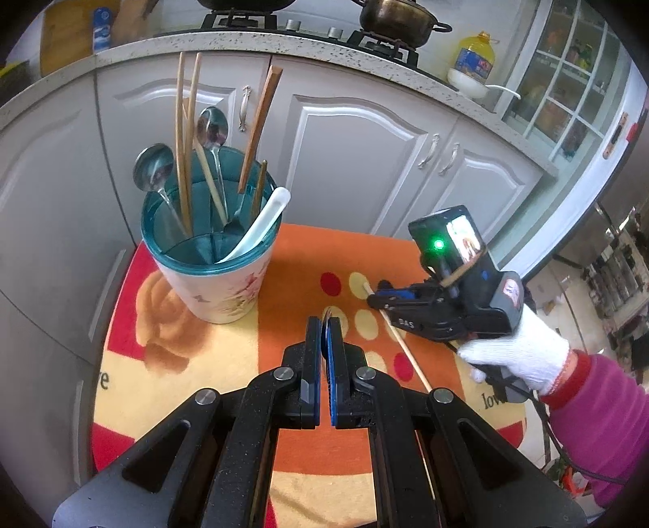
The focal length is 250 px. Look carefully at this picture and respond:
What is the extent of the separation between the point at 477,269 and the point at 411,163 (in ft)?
1.598

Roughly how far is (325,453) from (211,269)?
0.659 feet

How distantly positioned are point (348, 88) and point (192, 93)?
382mm

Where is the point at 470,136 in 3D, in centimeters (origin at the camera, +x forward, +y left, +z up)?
(50.0, -38.6, 33.4)

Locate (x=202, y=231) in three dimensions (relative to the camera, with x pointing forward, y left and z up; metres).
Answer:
(0.235, 0.122, 0.035)

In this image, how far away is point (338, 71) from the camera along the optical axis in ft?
1.282

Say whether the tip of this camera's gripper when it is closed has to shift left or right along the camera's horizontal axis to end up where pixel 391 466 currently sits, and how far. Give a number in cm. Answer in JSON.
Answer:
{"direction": "right", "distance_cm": 1.6}

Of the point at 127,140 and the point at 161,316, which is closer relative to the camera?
the point at 161,316

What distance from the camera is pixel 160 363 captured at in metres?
0.206

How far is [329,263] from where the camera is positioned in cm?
34.2

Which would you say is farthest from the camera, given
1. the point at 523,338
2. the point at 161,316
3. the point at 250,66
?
the point at 250,66

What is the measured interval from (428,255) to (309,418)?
0.166 m

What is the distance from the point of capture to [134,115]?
390 millimetres

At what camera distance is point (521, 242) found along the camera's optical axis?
29.05 inches

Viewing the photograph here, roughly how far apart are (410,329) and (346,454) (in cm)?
14.3

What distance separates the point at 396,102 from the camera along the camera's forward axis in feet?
1.463

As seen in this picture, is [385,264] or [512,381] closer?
[512,381]

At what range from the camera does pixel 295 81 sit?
40.6 centimetres

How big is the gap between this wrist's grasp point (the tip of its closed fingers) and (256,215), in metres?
0.130

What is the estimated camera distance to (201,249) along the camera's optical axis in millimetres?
228

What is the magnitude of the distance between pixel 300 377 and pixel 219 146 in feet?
0.681

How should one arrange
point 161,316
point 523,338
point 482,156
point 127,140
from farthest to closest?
point 482,156 → point 127,140 → point 161,316 → point 523,338

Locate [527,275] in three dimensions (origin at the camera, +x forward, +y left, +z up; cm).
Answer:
(69.3, -76.4, -3.5)

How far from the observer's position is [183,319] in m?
0.243

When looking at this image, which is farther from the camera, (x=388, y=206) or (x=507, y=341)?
(x=388, y=206)

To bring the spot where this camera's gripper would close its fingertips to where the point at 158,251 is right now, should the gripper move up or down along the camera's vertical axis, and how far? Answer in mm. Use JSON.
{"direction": "up", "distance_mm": 45}

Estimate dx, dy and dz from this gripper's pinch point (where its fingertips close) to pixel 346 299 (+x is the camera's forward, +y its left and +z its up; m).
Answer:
(0.183, -0.032, -0.008)
